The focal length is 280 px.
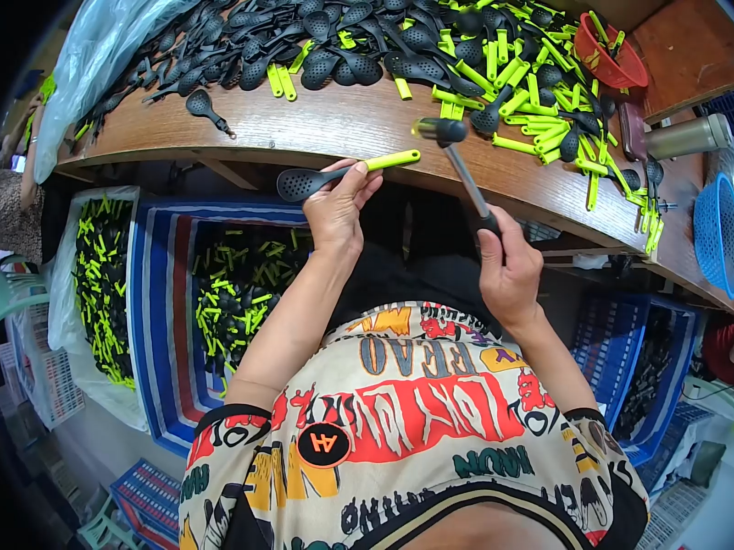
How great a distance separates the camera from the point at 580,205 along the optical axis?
0.33m

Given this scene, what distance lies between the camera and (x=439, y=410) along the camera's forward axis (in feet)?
0.68

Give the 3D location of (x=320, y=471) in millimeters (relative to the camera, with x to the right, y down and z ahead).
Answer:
(-35, 131, 155)

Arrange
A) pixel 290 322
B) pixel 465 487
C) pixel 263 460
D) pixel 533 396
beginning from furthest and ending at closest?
pixel 290 322
pixel 533 396
pixel 263 460
pixel 465 487

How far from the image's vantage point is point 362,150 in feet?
1.11

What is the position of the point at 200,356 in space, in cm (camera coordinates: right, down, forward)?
(-75.2, 34.7, 105.8)

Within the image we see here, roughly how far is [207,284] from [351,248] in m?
0.91

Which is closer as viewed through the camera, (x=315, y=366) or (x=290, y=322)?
(x=315, y=366)

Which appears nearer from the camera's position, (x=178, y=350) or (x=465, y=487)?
(x=465, y=487)

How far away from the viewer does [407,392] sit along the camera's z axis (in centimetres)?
22.2

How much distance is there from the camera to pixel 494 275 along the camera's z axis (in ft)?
0.86

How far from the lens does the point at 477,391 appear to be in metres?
0.22

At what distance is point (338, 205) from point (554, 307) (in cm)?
116.6

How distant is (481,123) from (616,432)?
1.64 m

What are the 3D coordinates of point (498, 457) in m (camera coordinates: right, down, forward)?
(0.091, 0.133, 0.156)

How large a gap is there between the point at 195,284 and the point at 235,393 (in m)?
0.91

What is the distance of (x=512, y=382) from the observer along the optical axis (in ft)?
0.75

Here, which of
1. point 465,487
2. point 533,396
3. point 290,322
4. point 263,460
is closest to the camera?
point 465,487

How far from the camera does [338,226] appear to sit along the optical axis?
12.02 inches

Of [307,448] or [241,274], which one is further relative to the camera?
[241,274]

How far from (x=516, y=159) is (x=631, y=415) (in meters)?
1.59

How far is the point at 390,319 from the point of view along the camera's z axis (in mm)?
351

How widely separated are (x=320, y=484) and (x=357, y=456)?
33mm
